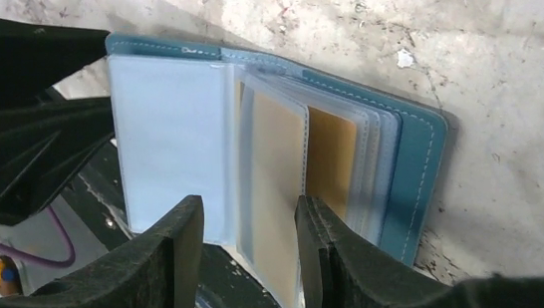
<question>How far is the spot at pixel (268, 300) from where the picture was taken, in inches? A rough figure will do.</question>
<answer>10 in</answer>
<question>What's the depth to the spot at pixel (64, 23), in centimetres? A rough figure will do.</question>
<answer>31 cm</answer>
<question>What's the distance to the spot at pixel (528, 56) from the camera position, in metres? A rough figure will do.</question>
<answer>0.11 m</answer>
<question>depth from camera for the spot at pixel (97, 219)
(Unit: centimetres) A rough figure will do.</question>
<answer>39 cm</answer>
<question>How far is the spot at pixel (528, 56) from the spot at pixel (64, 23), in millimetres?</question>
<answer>297 mm</answer>
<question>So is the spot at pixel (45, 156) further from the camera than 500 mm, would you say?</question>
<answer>no</answer>
